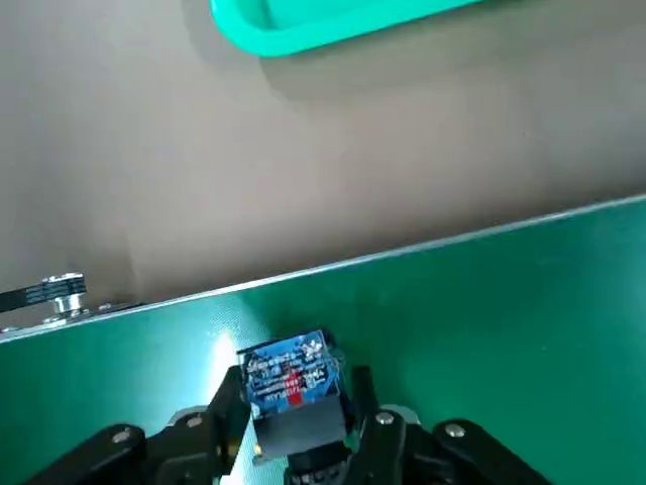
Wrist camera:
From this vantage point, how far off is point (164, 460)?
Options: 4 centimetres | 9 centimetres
9 centimetres
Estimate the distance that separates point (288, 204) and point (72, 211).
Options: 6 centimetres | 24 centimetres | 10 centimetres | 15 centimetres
15 centimetres
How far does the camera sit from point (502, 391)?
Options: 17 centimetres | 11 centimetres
17 centimetres
